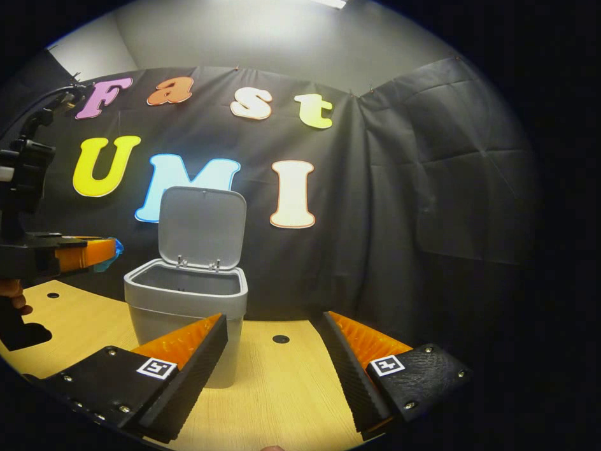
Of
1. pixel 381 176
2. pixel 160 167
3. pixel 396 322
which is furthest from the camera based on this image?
pixel 381 176

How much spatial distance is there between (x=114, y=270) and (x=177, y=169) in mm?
498

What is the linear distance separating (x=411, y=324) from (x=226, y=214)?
2.731ft

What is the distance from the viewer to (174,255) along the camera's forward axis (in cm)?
39.7

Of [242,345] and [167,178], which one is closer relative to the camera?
[242,345]

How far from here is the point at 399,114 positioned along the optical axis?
2.478 ft

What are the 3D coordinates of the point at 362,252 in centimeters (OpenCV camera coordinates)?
(27.1, 13.0, 84.5)

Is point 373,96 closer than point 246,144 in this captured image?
No

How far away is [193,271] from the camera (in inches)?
16.01

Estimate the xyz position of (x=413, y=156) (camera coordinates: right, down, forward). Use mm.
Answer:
(487, -328, 718)

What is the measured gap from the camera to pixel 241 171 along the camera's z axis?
0.700m

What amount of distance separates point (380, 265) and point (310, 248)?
0.315 m

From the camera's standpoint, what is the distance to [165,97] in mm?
582

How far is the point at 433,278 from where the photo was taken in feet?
2.097

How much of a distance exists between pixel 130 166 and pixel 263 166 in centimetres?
53.4

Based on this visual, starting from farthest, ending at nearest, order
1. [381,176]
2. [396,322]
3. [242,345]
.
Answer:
[381,176], [396,322], [242,345]

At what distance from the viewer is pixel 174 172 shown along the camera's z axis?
0.606 metres

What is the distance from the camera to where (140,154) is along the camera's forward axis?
21.71 inches

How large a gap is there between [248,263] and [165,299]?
460mm

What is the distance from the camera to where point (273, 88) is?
77.7 cm

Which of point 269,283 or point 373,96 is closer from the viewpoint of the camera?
point 269,283

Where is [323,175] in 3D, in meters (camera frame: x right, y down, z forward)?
(0.099, -0.232, 0.812)

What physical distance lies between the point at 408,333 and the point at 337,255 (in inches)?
20.20
